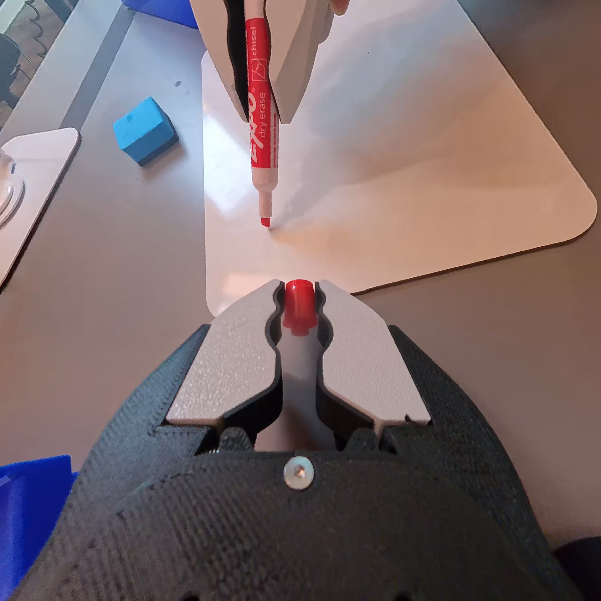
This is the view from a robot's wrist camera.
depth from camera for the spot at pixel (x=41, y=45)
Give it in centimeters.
255.6
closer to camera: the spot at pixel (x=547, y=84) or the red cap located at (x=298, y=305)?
red cap located at (x=298, y=305)
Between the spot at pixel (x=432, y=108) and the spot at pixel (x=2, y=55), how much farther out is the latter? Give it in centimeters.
129.7
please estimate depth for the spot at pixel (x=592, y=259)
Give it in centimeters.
12.5
